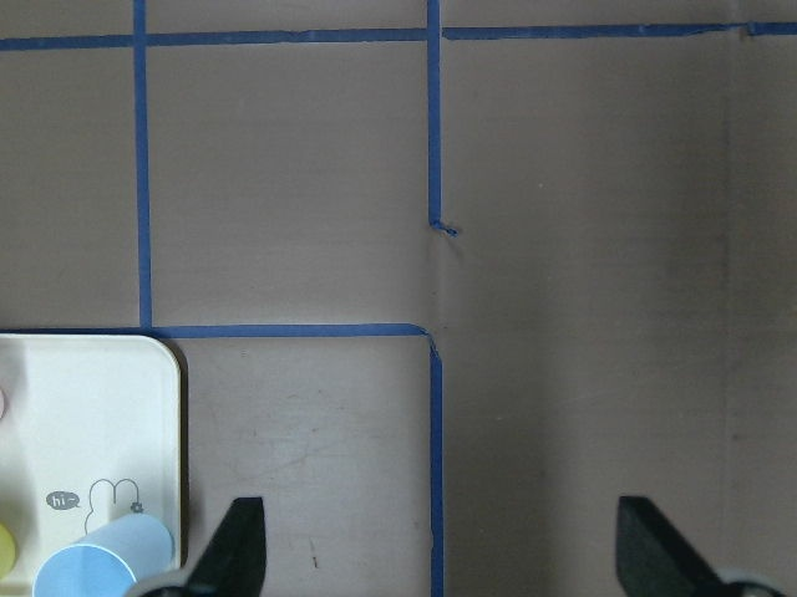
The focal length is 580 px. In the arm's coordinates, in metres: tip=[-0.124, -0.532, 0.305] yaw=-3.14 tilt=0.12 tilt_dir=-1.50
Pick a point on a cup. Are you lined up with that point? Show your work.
Cup: pixel (128, 550)
Where the gripper would land: (424, 374)
Gap right in the image ≈ -0.216 m
Gap up in the image ≈ -0.117 m
Image right, in the arm's axes = (cos(yaw), sin(yaw)) = (cos(-3.14), sin(-3.14)) = (-1.000, -0.002)
Image up, in the arm's axes = (-sin(yaw), cos(yaw)) = (0.002, -1.000)
Move = gap right × image right + gap up × image up = -0.216 × (-1.000, -0.002) + (-0.117) × (0.002, -1.000) = (0.216, 0.117) m
New position = tip + move = (-0.124, -0.532) + (0.216, 0.117) = (0.092, -0.415) m
Distance to move = √(0.216² + 0.117²) = 0.246 m
Lined up (within 0.02 m)? 0.246 ≥ 0.02, so no
